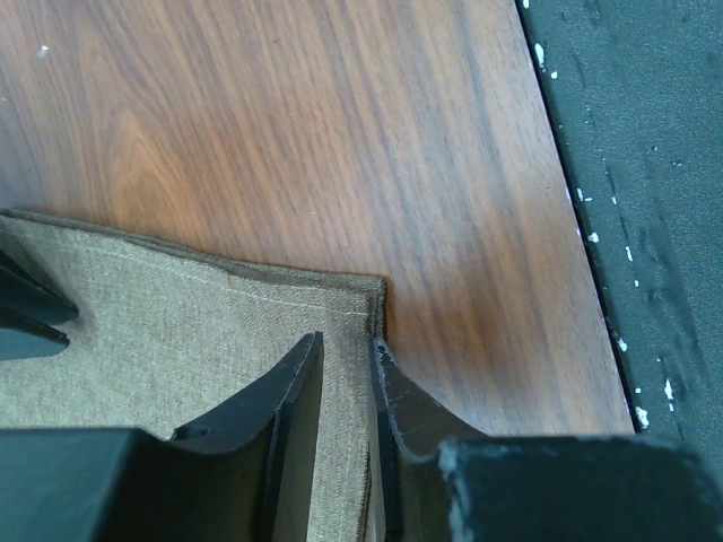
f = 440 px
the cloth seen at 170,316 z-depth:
202 mm
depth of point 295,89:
165 mm
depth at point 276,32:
165 mm
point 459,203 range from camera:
148 mm
